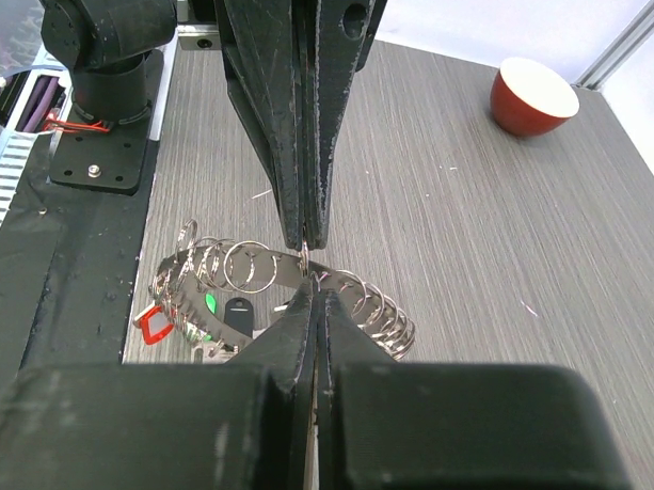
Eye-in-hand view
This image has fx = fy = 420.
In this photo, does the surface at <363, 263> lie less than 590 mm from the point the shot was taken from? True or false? true
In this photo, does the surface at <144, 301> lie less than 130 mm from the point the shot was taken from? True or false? false
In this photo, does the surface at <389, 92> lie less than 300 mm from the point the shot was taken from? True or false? false
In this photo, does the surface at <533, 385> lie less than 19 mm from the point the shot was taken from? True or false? false
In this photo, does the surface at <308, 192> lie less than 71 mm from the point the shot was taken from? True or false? false
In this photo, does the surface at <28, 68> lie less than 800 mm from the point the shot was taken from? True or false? true
